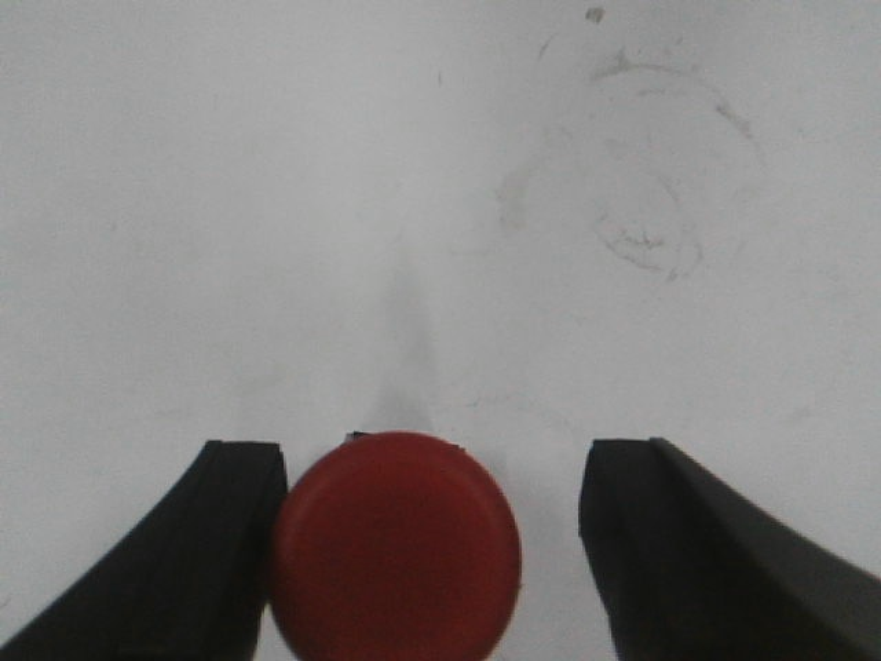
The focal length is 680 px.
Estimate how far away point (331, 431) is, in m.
0.183
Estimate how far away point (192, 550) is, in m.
0.086
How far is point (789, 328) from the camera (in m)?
0.194
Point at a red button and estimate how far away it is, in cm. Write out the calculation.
Pixel: (395, 550)
Endpoints: (273, 546), (521, 546)
Size in pixels = 521 - 273 = 248 px
Real size ≈ 3.7 cm
Distance from the camera = focal length · real size / size in pixels = 680 · 3.7 / 248 = 10.1 cm
